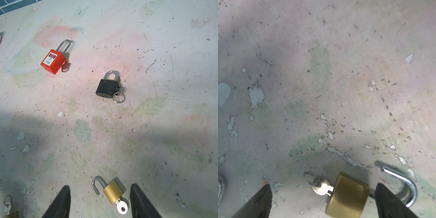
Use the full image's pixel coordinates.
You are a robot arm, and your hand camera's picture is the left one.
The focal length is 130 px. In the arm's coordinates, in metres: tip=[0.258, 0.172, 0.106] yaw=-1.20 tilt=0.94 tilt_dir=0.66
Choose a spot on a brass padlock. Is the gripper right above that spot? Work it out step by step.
Brass padlock: at (113, 193)
Going straight down, the gripper lands at: (122, 185)
Error right in the image ≈ -0.011 m
Error up in the image ≈ -0.009 m
Image right, in the arm's axes = (cos(yaw), sin(yaw)) = (cos(-1.20), sin(-1.20)) = (0.362, -0.932)
Image up, in the arm's axes = (-sin(yaw), cos(yaw)) = (0.932, 0.362)
Move = error right × image right + error up × image up = -0.011 × (0.362, -0.932) + (-0.009) × (0.932, 0.362) = (-0.012, 0.007) m
Goal = tip + move = (0.258, 0.172) + (-0.012, 0.007) = (0.246, 0.179) m
Distance to move = √((-0.012)² + 0.007²) = 0.014 m
Lined up (within 0.02 m)? 0.014 < 0.02, so yes
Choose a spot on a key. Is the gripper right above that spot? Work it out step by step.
Key: at (121, 208)
Going straight down, the gripper lands at: (122, 185)
Error right in the image ≈ -0.003 m
Error up in the image ≈ -0.026 m
Image right, in the arm's axes = (cos(yaw), sin(yaw)) = (cos(-1.20), sin(-1.20)) = (0.362, -0.932)
Image up, in the arm's axes = (-sin(yaw), cos(yaw)) = (0.932, 0.362)
Move = error right × image right + error up × image up = -0.003 × (0.362, -0.932) + (-0.026) × (0.932, 0.362) = (-0.025, -0.007) m
Goal = tip + move = (0.258, 0.172) + (-0.025, -0.007) = (0.233, 0.165) m
Distance to move = √((-0.025)² + (-0.007)²) = 0.026 m
Lined up (within 0.02 m)? 0.026 ≥ 0.02, so no
